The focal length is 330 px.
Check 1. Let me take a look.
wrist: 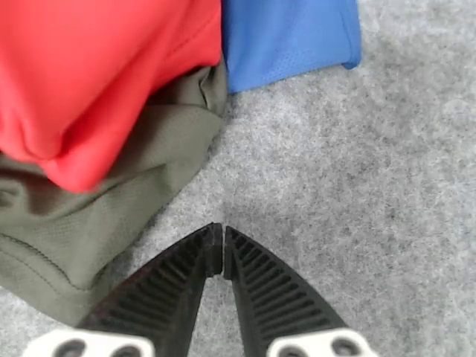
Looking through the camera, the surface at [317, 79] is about 14.4 centimetres away.
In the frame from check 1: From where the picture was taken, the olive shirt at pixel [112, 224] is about 13.1 centimetres away.
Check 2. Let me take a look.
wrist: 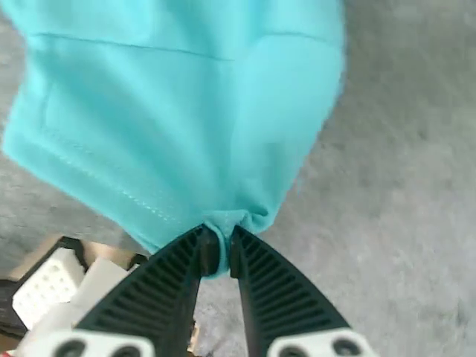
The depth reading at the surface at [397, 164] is 22.5 centimetres.
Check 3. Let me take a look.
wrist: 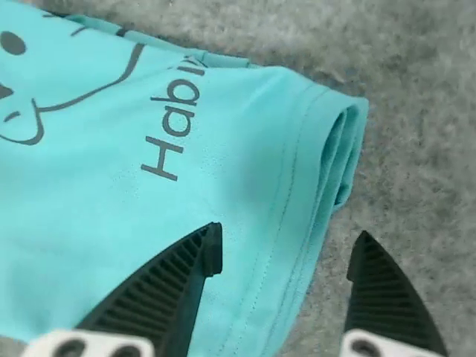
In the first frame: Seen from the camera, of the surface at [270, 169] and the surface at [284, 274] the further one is the surface at [270, 169].
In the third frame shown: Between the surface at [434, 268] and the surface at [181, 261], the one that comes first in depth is the surface at [181, 261].
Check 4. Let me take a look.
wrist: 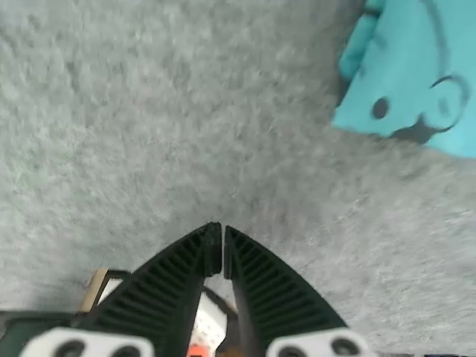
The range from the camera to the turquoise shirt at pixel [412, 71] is 15.6 centimetres.
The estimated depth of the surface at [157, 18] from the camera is 17.0 centimetres.
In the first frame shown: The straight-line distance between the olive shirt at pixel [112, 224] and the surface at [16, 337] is 5.9 centimetres.
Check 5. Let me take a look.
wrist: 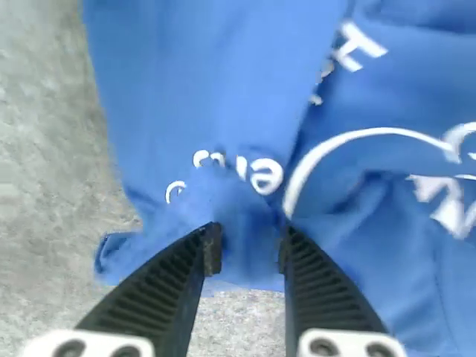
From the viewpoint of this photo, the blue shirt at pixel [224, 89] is 13.0 centimetres away.
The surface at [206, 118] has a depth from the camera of 13.5 centimetres.
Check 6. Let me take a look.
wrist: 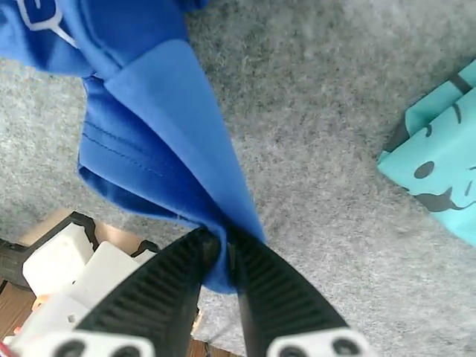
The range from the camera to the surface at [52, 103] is 19.7 centimetres.
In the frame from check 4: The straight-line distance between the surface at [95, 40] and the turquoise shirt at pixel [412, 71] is 15.9 centimetres.
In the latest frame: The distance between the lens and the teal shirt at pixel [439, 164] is 17.2 centimetres.
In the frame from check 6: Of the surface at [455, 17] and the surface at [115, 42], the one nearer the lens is the surface at [115, 42].
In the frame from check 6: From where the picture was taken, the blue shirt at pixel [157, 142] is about 14.4 centimetres away.
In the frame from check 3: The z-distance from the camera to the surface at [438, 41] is 16.1 centimetres.
